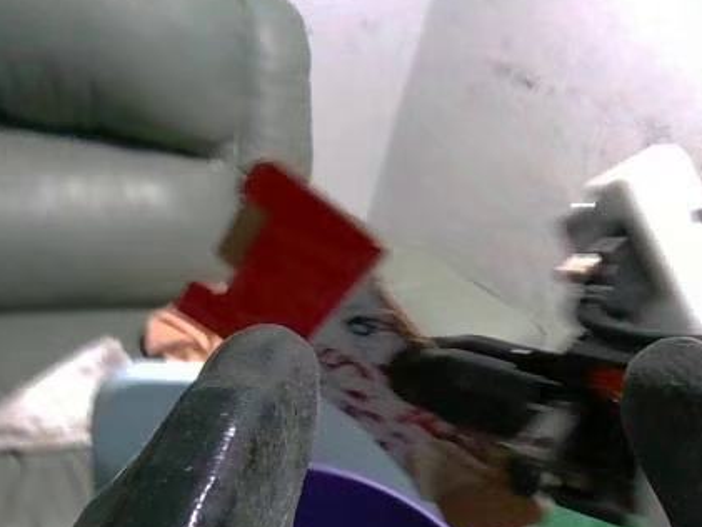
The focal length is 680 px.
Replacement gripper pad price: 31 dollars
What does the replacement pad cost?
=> 31 dollars
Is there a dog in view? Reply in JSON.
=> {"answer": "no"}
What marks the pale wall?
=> The pale wall has faint grey smudges and scuffs.
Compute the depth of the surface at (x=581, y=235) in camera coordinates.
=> approximately 18.6 centimeters
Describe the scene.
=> A blurry indoor view shows a grey-green padded seat on the left and a pale wall behind. A flat red object is near the middle, with a light blue item and a purple rim below it. Dark gripper fingers reach in at the bottom, and a black and white device is on the right.
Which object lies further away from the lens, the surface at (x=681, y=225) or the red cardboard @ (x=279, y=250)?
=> the red cardboard @ (x=279, y=250)
